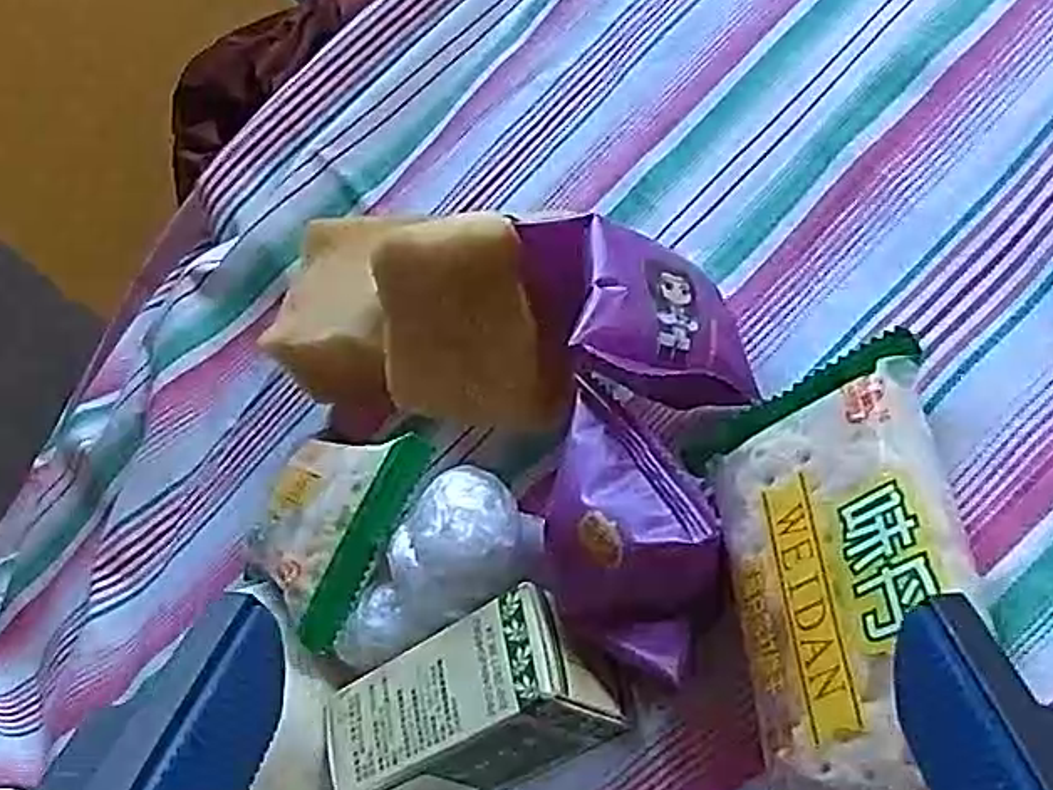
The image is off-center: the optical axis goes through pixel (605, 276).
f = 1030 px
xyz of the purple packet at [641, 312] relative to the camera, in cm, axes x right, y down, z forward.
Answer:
[1.3, -0.2, 23.4]
